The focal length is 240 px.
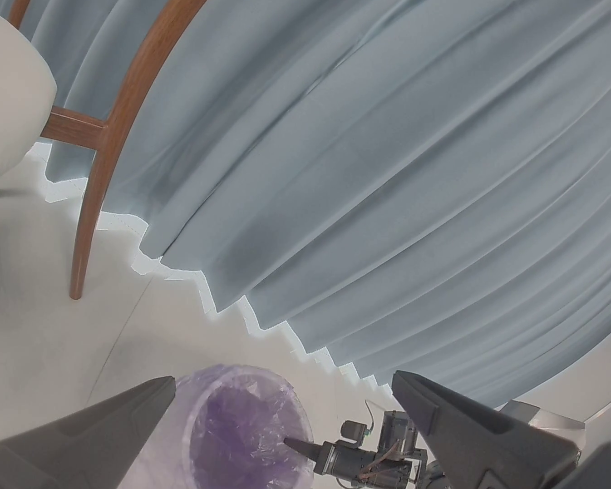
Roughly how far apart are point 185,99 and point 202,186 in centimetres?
17.3

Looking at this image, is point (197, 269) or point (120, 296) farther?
point (197, 269)

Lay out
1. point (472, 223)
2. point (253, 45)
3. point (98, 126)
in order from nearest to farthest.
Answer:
point (98, 126), point (253, 45), point (472, 223)

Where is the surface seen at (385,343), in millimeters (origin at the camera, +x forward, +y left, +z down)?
(805, -300, 357)

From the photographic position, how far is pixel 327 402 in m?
0.77

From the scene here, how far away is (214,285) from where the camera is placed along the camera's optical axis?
0.64m

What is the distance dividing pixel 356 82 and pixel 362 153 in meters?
0.14

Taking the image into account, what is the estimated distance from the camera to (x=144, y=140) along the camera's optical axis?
15.27 inches

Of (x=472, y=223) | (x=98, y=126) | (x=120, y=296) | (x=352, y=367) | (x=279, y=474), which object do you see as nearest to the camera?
(x=98, y=126)

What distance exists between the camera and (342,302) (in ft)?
2.42

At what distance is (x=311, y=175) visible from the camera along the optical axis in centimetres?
50.5

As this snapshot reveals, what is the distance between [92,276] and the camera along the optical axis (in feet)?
1.31

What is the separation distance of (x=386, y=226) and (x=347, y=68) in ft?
1.16

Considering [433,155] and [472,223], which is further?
[472,223]

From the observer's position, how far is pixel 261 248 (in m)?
0.56

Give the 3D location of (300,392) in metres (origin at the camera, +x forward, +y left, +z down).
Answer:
(0.707, 0.007, 0.501)

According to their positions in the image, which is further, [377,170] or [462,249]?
[462,249]

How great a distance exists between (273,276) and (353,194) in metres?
0.36

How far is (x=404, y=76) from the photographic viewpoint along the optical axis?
15.12 inches

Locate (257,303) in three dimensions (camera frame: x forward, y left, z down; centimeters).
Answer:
(71.5, 15.0, 18.8)

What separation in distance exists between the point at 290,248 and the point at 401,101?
1.246 ft

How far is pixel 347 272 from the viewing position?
0.60 meters

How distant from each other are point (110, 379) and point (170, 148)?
1.658 feet
